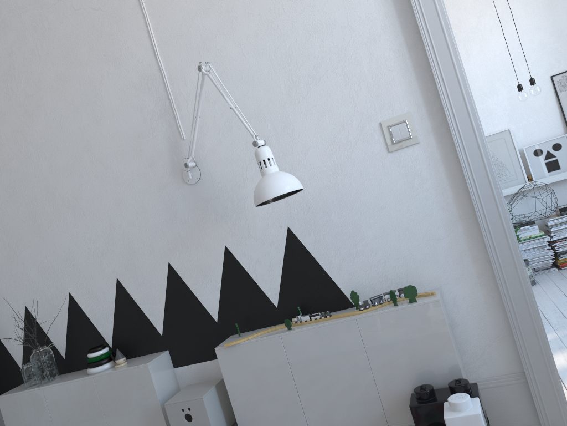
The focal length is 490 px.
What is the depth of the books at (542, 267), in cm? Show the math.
Opposite edges: (532, 268), (552, 265)
Physical span ~ 17.2 cm
Apparent span = sqrt((552 - 532)**2 + (268 - 265)**2) = 20 px
Distance from the camera = focal length * physical span / apparent span = 490 * 17.2 / 20 = 421.4 cm
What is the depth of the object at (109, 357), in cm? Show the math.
Opposite edges: (86, 369), (126, 358)
Physical span ~ 20.4 cm
Apparent span = sqrt((126 - 86)**2 + (369 - 358)**2) = 41 px
Distance from the camera = focal length * physical span / apparent span = 490 * 20.4 / 41 = 243.8 cm
